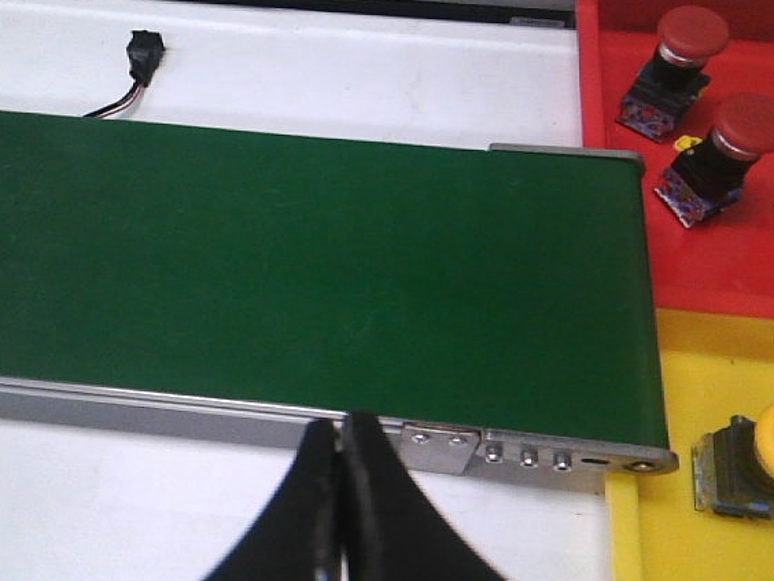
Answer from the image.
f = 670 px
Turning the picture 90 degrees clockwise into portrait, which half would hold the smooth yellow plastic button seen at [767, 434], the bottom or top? Bottom.
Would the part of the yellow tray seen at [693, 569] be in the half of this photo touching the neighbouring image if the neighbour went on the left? No.
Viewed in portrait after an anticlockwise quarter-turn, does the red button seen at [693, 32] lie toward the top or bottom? Top.
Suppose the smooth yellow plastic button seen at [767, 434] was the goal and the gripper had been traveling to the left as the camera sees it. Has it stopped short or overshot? Overshot.
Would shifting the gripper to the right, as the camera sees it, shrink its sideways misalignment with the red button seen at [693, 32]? Yes.
